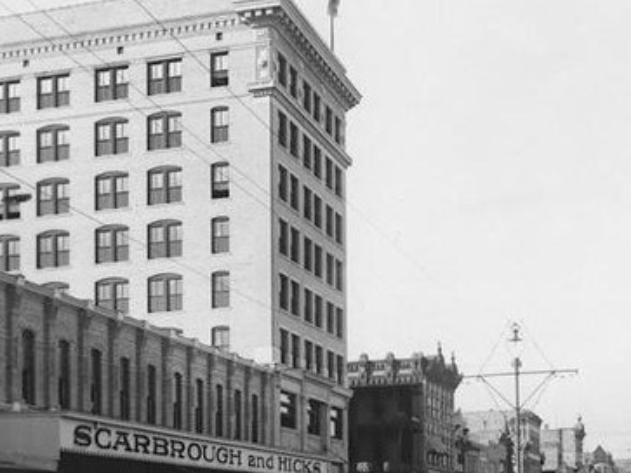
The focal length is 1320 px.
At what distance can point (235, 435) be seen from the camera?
193ft

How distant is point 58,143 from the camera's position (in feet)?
221

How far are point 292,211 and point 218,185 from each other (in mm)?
4707

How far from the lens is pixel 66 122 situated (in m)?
67.1

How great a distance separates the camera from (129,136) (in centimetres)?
6639

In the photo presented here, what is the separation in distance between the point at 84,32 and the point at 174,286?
13.6m

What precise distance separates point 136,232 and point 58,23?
1132 centimetres

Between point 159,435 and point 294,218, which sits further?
point 294,218

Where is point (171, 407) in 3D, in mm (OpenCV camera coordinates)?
(-5636, 6692, 51783)

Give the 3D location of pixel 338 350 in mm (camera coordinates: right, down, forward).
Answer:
(1297, 6514, 75591)

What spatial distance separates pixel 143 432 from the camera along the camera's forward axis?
129 ft

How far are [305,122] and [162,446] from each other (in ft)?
105

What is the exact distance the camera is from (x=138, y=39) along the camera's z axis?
66526 millimetres

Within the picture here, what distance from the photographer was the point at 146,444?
39.5m

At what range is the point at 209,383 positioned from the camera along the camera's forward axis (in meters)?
56.0

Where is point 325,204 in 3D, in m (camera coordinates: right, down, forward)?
(0.59, -1.82, 74.70)

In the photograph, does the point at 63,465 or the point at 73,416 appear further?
the point at 63,465

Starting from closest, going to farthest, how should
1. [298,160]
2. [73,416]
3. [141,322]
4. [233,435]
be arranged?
[73,416] < [141,322] < [233,435] < [298,160]

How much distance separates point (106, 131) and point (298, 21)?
1117 cm

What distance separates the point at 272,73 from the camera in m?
64.8

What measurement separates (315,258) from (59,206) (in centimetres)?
1427

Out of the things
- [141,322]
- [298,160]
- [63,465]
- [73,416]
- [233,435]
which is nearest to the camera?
[73,416]
